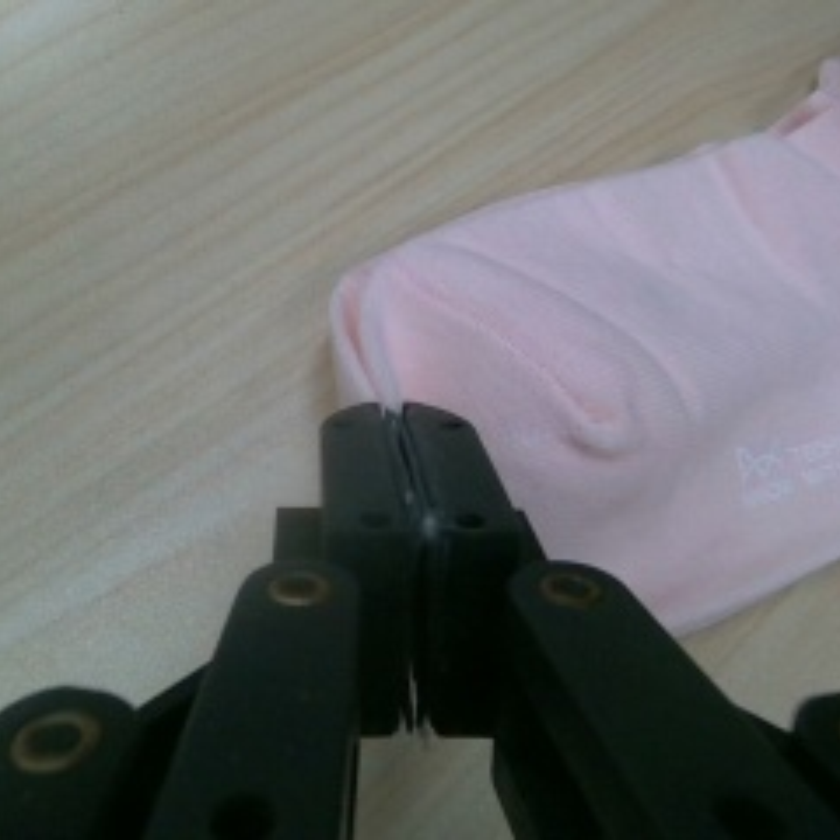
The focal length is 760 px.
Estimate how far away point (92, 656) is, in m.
0.114
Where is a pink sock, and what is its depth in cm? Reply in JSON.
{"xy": [733, 334], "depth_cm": 12.2}
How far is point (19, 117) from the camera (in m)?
0.145
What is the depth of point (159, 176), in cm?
14.4
